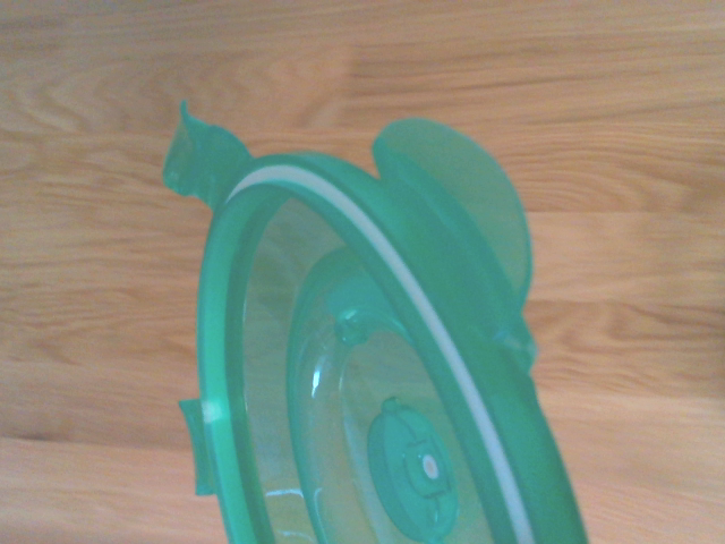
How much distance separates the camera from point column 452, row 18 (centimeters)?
38.2 centimeters

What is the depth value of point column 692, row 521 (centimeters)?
35.9 centimeters

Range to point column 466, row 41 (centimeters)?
37.9 centimeters

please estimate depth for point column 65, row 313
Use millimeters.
468 millimeters

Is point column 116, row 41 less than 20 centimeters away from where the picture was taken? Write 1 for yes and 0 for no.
0

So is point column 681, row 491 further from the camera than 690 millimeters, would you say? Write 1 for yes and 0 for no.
0

